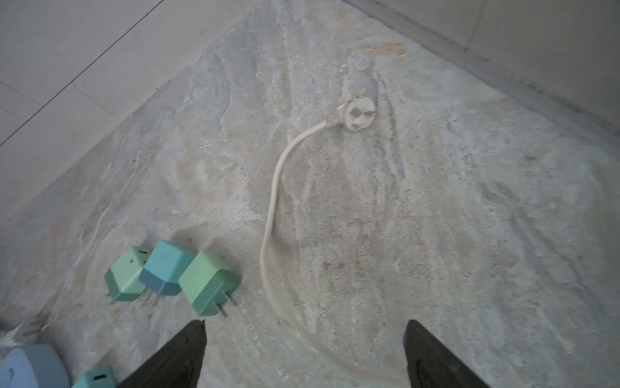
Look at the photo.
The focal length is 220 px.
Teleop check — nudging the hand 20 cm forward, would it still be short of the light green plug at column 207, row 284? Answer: No.
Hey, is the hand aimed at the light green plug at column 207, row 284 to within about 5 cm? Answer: No.
